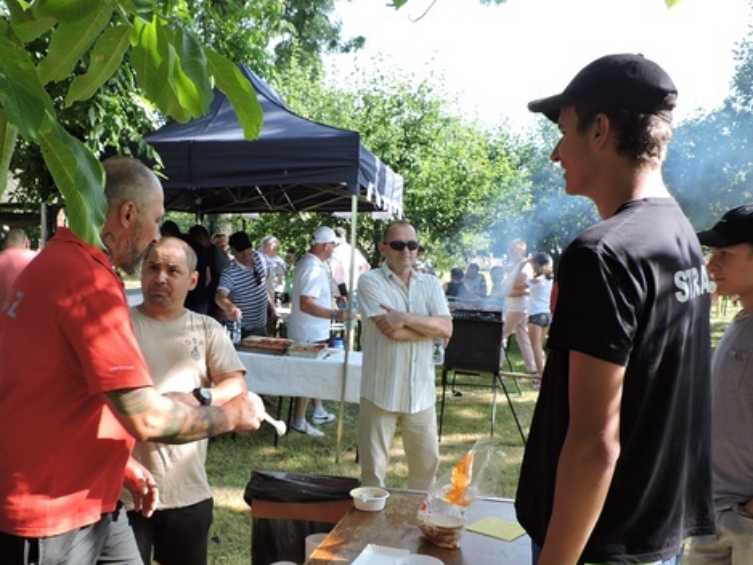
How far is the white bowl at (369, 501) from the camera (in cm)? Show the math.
Edges: (350, 494), (389, 496)
Physical span ≈ 15.6 cm
Apparent span = √((389 − 350)² + (496 − 494)²) = 39 px
Focal length ≈ 710 px
Depth = focal length × physical span / apparent span = 710 × 15.6 / 39 = 284.0 cm
